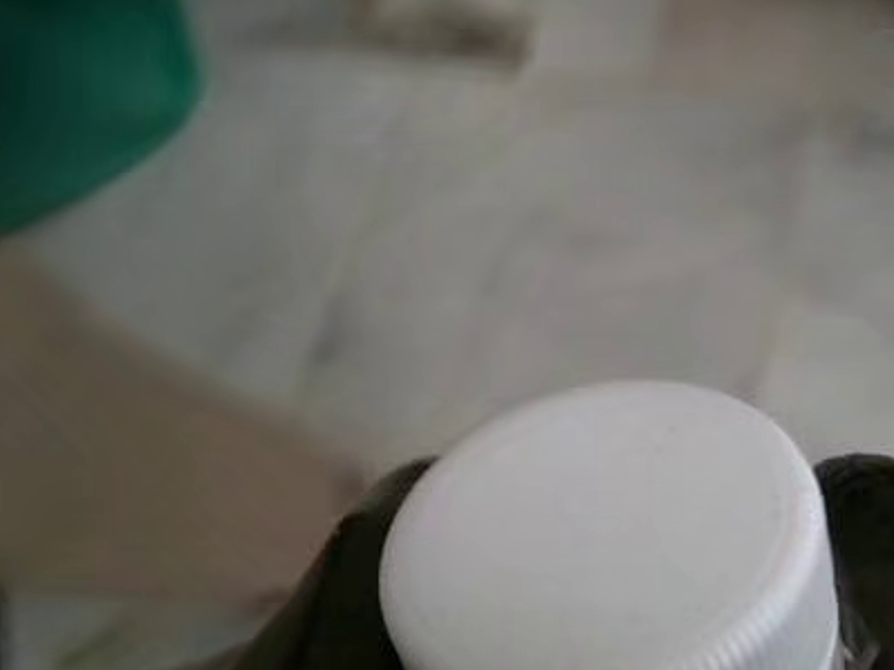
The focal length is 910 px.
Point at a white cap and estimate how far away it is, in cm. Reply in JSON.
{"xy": [608, 585], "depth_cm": 6.3}
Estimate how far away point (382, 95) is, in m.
0.820
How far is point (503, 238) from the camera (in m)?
0.780
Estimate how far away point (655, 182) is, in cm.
77.2
